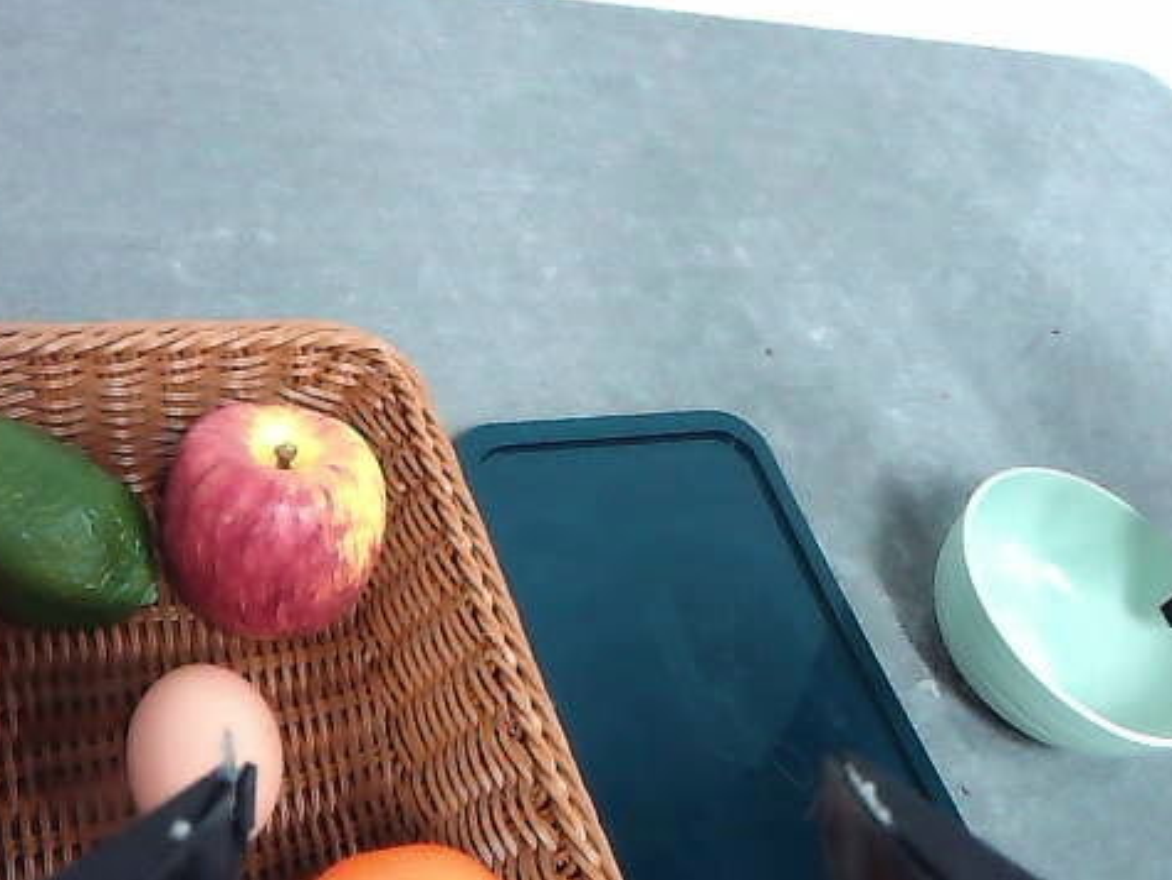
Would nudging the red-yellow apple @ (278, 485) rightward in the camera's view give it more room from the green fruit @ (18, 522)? Yes.
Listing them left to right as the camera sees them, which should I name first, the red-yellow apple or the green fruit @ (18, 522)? The green fruit.
